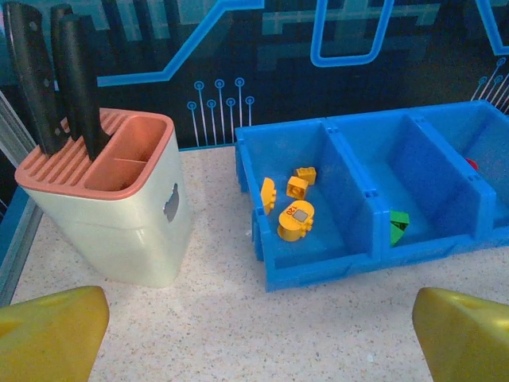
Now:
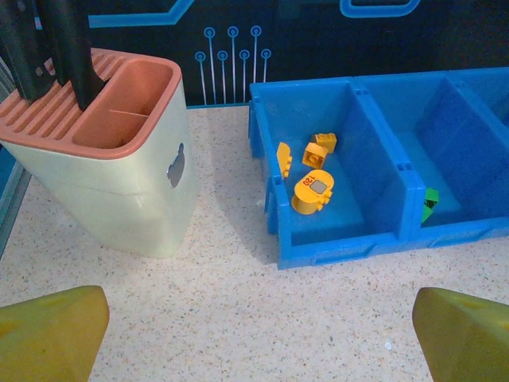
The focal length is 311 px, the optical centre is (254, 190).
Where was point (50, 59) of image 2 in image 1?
[65, 118]
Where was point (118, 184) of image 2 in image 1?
[122, 220]
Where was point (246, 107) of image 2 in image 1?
[234, 148]
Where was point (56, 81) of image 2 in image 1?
[70, 137]
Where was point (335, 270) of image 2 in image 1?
[319, 291]
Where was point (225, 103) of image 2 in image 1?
[216, 145]
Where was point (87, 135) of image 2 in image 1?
[96, 181]
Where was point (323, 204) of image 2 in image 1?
[306, 231]
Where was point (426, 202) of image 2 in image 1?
[398, 224]
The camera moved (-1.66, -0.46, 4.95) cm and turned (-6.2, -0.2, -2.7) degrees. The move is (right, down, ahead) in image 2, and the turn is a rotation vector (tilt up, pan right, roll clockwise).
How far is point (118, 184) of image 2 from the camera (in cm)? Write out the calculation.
Same point in image 1: (122, 220)
Lens distortion: small
Corrected for the turn = (122, 220) rotated by (6.2, 0.2, 2.7) degrees = (123, 180)
Disparity in x = 123 - 118 = 5 px, too small to triangulate
Depth by eye ≈ 25.6 cm
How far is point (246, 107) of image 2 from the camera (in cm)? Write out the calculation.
Same point in image 1: (234, 148)
Lens distortion: small
Corrected for the turn = (234, 148) rotated by (6.2, 0.2, 2.7) degrees = (238, 112)
Disparity in x = 238 - 246 = -8 px, too small to triangulate
Depth by eye ≈ 57.0 cm
